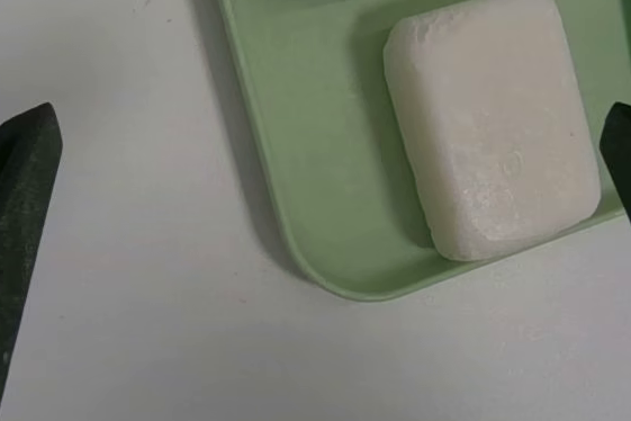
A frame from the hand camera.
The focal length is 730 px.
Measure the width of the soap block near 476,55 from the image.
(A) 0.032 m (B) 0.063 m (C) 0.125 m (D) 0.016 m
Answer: B
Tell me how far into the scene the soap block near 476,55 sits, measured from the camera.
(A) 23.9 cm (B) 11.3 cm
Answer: A
